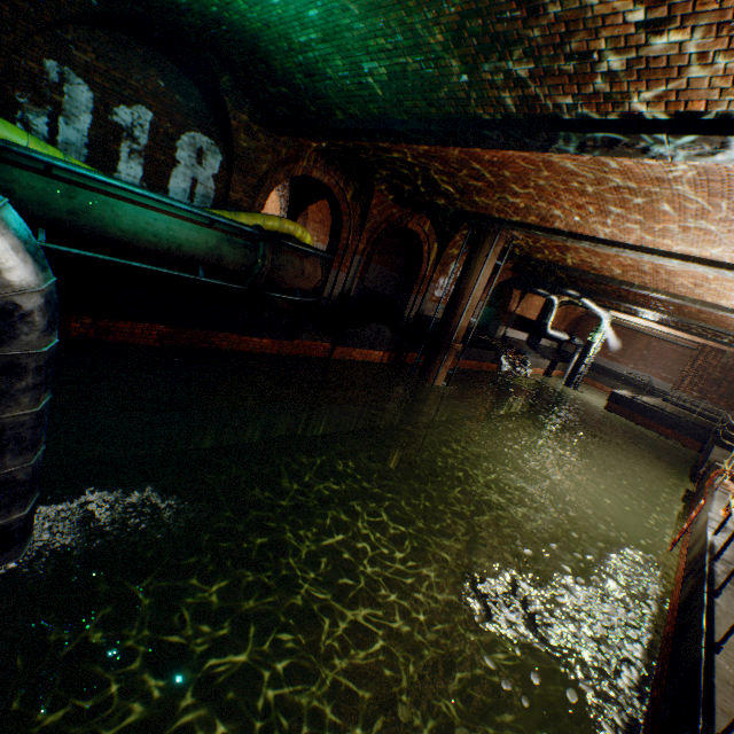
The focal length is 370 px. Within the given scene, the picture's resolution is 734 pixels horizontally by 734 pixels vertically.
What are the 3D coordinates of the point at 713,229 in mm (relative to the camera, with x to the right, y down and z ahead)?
(5893, -2328, 6234)

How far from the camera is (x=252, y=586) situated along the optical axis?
26.7 feet

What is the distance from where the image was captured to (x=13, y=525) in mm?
3070

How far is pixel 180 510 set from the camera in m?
9.11

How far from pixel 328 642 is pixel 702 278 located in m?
12.7

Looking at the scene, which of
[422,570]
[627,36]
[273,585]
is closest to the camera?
[627,36]

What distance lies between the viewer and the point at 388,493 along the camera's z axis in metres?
13.3

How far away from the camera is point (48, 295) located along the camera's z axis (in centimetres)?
266

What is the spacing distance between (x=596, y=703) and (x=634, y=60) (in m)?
9.26

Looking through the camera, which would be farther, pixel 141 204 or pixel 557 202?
pixel 557 202

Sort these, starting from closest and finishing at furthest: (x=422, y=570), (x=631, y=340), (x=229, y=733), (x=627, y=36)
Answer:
(x=627, y=36) → (x=229, y=733) → (x=422, y=570) → (x=631, y=340)

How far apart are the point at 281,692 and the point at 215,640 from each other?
1.57 m

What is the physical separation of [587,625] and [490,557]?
304cm

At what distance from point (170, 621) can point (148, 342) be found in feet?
18.8

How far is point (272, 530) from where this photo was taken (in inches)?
387

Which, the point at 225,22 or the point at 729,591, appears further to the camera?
the point at 225,22

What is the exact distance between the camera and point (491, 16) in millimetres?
3496

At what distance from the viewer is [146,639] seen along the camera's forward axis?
6672 millimetres

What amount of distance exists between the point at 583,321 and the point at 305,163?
32.9 meters

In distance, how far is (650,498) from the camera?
68.6 ft

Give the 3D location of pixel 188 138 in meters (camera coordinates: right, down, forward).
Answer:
(-4.40, -5.65, 9.05)

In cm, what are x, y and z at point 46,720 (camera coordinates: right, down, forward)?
(-462, 510, 529)

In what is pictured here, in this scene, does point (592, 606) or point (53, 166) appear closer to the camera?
point (53, 166)
